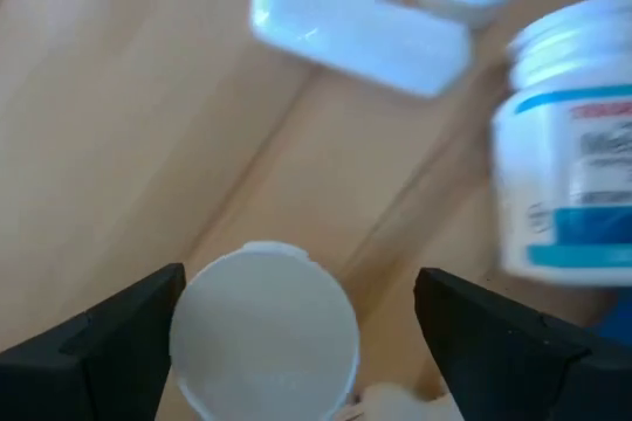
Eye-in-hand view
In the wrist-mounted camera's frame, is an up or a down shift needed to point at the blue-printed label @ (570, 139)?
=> In the wrist camera frame, the gripper points at the blue-printed label @ (570, 139) by going up.
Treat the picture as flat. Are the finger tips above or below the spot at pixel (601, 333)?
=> The finger tips appear above the spot at pixel (601, 333) in the picture.
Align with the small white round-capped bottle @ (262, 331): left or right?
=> To bring the tool in line with the small white round-capped bottle @ (262, 331), nudge it left.
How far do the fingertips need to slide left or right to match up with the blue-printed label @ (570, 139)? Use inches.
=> To line the gripper up with the blue-printed label @ (570, 139), it needs to move 3.1 inches right.
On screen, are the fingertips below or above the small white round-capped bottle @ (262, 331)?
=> In the image, the fingertips are above the small white round-capped bottle @ (262, 331).
